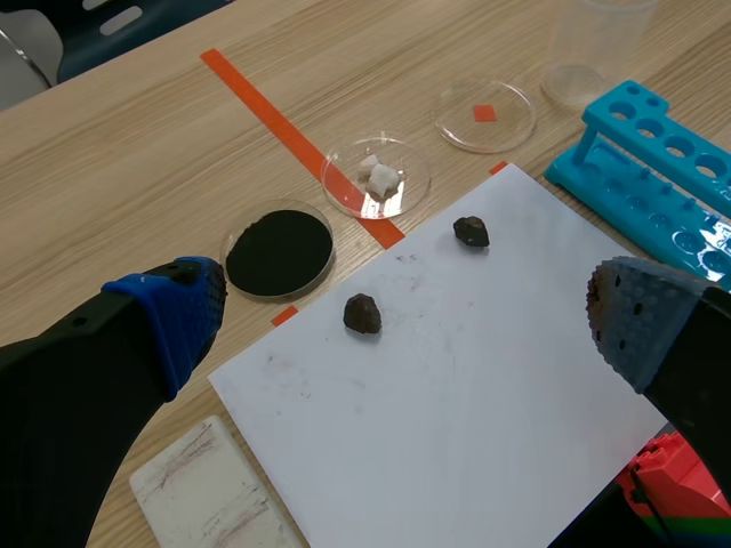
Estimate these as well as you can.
Along the viewing direction, how far away is point column 419, row 243, in cm? Format: JSON
Answer: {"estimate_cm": 35}
What is the distance between point column 251, row 347 and point column 117, row 314, measured point to point, in cm? Format: JSON
Answer: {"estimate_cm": 24}
distance from camera to point column 186, row 529, in cm? Format: JSON
Answer: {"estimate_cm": 25}
Could you estimate how far point column 117, row 314 is from the camera, in cm? Format: JSON
Answer: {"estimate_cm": 8}
Depth estimate for point column 578, row 384, please. Give it in cm. Format: JSON
Answer: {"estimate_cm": 29}
